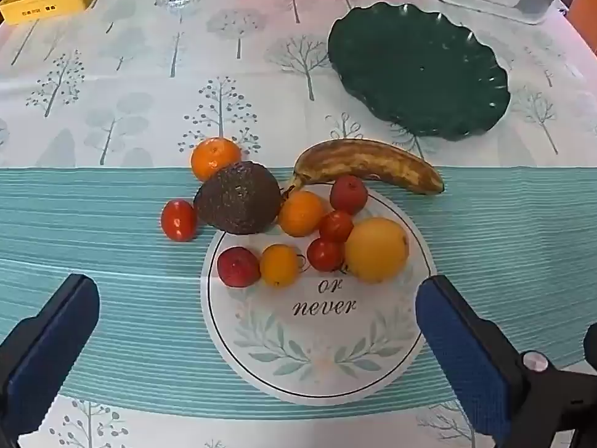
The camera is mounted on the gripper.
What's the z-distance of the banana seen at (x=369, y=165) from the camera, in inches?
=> Close to 13.2 in.
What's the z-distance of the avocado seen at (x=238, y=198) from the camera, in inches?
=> Close to 11.6 in.
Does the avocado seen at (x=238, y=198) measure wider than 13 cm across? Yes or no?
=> no
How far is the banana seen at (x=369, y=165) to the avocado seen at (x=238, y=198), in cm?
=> The distance is about 12.8 cm.
